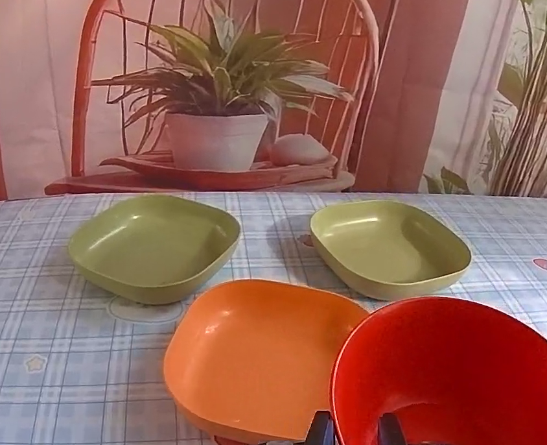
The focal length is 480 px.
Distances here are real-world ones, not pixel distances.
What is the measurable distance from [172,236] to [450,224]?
12.87 inches

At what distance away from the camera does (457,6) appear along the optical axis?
2.035ft

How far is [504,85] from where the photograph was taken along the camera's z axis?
0.695 metres

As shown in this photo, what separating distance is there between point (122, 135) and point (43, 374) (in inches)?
15.97

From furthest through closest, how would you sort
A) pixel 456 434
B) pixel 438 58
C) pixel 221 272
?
pixel 438 58
pixel 221 272
pixel 456 434

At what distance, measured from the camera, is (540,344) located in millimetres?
177

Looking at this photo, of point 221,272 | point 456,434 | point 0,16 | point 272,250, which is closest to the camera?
point 456,434

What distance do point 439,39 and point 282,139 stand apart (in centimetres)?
27.4

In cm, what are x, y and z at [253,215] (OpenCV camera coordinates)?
(-2.3, -0.8, 55.1)

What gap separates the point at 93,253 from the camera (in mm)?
439

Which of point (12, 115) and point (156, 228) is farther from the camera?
point (12, 115)

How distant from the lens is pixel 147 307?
40.1 cm

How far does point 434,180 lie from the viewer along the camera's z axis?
78.0cm

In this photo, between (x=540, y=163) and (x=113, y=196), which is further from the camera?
(x=540, y=163)

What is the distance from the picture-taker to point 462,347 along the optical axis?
190 mm

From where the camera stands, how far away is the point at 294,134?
2.303ft

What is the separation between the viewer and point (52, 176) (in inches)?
26.17

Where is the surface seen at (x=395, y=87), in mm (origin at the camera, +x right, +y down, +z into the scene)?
(173, -204, 686)

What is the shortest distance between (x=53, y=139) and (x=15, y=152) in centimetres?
6.2

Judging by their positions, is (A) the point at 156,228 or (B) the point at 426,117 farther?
(B) the point at 426,117

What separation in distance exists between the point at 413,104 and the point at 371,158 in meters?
0.109

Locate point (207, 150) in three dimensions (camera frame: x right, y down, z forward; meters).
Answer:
(-0.094, -0.103, 0.683)

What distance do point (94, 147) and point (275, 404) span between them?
0.491 meters
